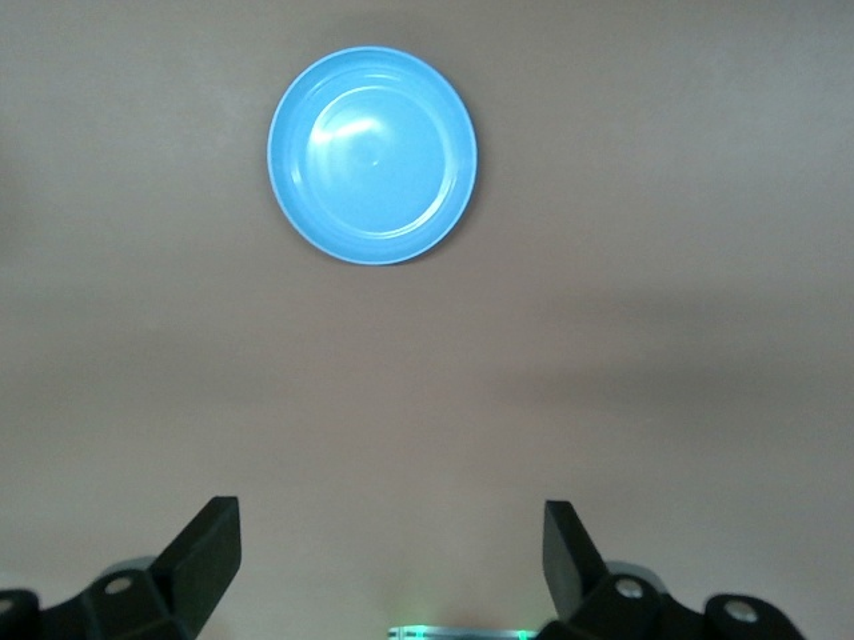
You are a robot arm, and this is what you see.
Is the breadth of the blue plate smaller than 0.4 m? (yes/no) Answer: Yes.
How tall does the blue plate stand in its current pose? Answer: It stands 0.016 m high.
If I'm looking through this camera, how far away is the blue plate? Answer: It's about 0.505 m away.
